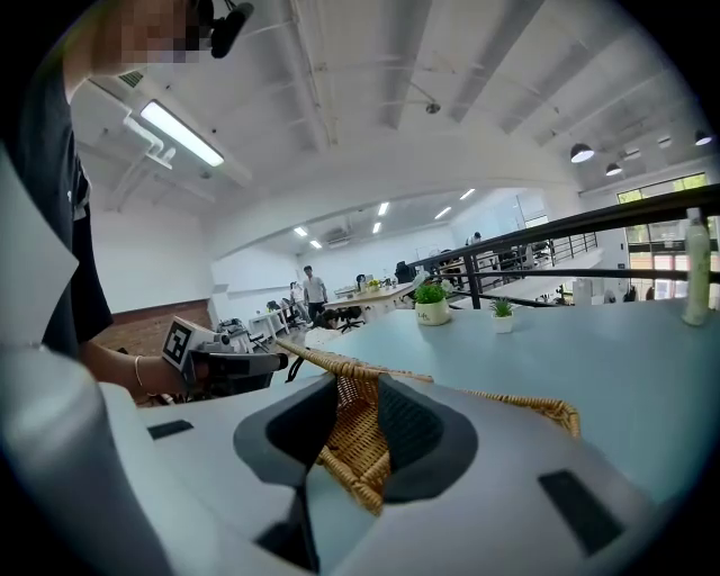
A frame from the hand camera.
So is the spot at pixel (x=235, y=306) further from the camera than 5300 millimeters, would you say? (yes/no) No
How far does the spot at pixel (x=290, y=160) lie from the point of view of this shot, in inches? Roughly 96.5 inches
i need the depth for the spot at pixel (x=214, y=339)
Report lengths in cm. Roughly 21.6 centimeters
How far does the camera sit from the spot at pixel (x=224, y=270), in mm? Roughly 3007 millimeters
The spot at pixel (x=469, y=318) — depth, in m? Roughly 0.499 meters
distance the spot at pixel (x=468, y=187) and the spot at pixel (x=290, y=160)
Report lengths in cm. Roughly 324.4 centimeters
